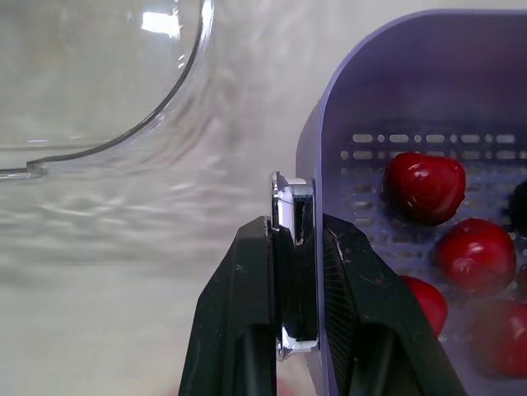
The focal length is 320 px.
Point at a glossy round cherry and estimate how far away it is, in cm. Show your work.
Pixel: (423, 185)
Edges: (418, 222), (429, 156)
Size in the image = sqrt((429 - 418)^2 + (222 - 156)^2) = 67 px
True size: about 2.8 cm
Distance = focal length * true size / size in the image = 320 * 2.8 / 67 = 13.4 cm
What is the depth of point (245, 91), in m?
0.15
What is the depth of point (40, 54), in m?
0.15
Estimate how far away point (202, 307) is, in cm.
6.4
